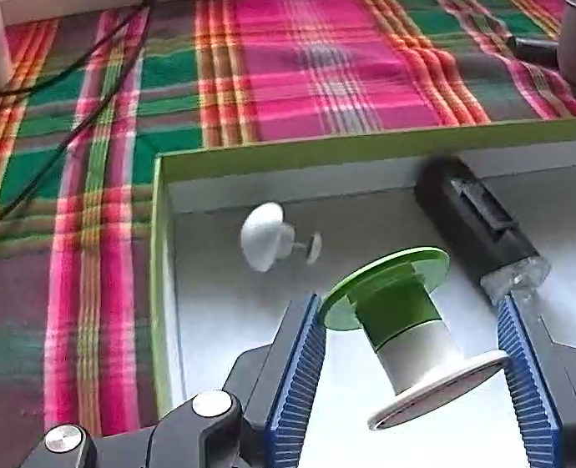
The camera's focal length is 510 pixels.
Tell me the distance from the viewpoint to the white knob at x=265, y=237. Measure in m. Roughly 0.194 metres from the viewpoint.
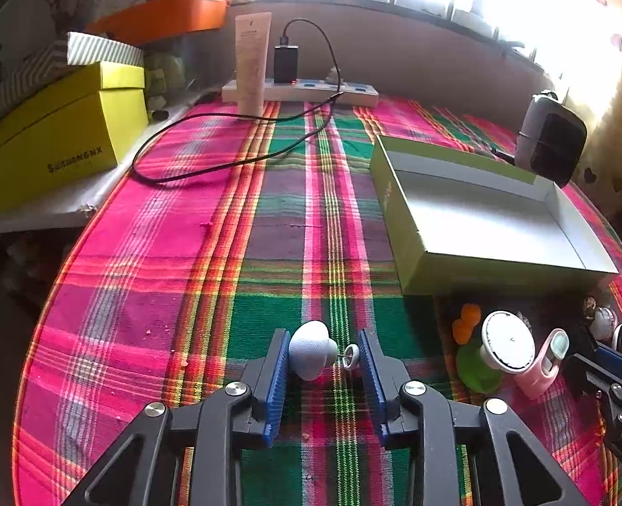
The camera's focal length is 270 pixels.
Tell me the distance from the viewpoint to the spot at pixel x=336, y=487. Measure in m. Roughly 0.082 metres from the viewpoint.
